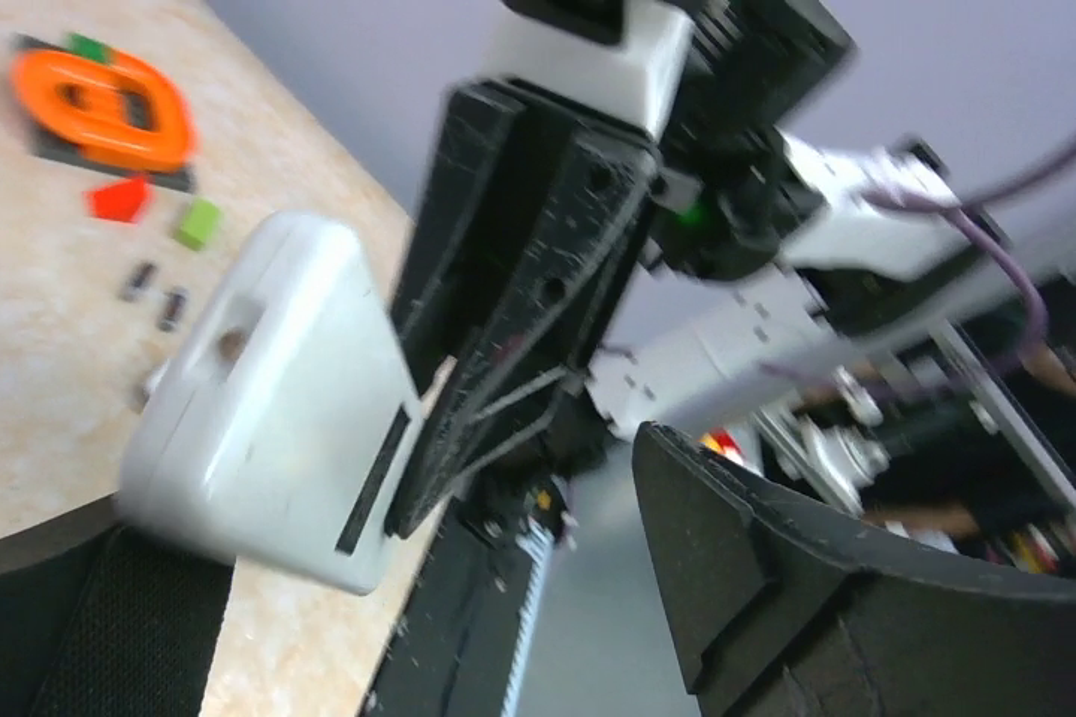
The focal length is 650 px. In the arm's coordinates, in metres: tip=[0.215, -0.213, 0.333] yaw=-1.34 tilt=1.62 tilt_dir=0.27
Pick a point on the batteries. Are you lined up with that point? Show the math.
Batteries: pixel (171, 309)
Spot straight below the gripper: (388, 490)
Offset right in the image: about -0.039 m
Offset up in the image: about 0.285 m
Image right, in the arm's axes = (cos(yaw), sin(yaw)) = (cos(-1.34), sin(-1.34)) = (0.229, -0.973)
Image up, in the arm's axes = (-sin(yaw), cos(yaw)) = (0.973, 0.229)
Move = offset right * image right + offset up * image up = -0.039 * (0.229, -0.973) + 0.285 * (0.973, 0.229) = (0.268, 0.103) m
Target = tip + move = (0.215, -0.213) + (0.268, 0.103) = (0.483, -0.110) m
Distance to move = sqrt(0.268^2 + 0.103^2) = 0.287 m
Lined up (within 0.02 m)? 0.287 >= 0.02, so no
